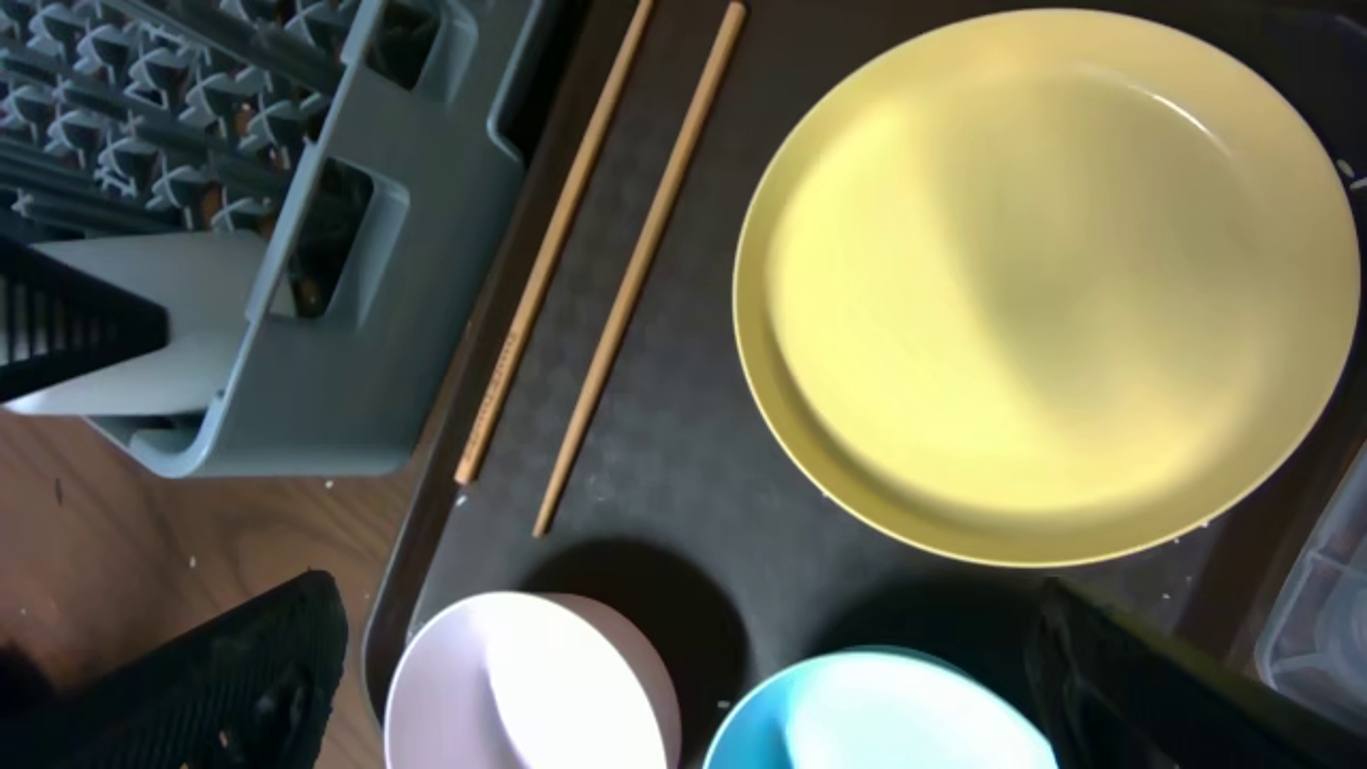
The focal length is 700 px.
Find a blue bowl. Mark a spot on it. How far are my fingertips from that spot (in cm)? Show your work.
Where the fingertips would meet: pixel (675, 636), depth ≈ 9.5 cm
Blue bowl: pixel (870, 708), depth ≈ 25.1 cm
Forward = object depth − fingertip depth = 25.1 − 9.5 = 15.6 cm
Right of the fingertips ≈ 7.0 cm
Down from the fingertips ≈ 8.4 cm
Distance = √(forward² + right² + down²) = √(15.6² + 7.0² + 8.4²) = 19.1 cm
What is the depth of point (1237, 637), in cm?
21.6
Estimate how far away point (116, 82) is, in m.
0.407
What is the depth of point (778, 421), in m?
0.258
